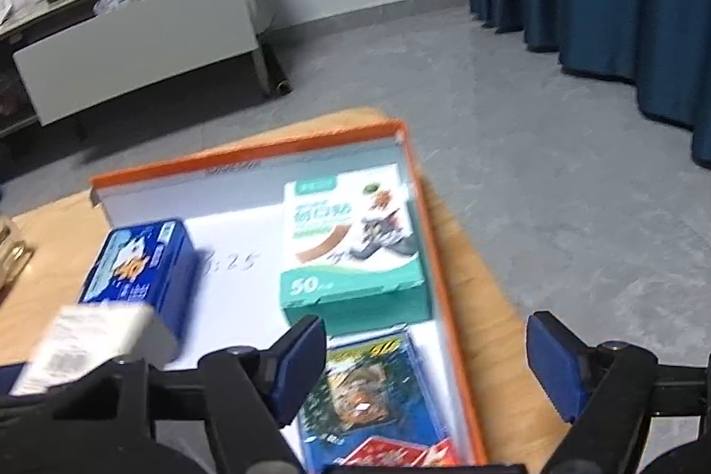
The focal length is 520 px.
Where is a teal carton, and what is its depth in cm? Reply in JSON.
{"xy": [353, 269], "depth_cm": 25.3}
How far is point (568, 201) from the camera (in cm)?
94.7
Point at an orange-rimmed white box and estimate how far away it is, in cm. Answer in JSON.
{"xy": [225, 196], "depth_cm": 33.9}
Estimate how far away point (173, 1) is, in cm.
105.8
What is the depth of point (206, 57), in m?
1.166
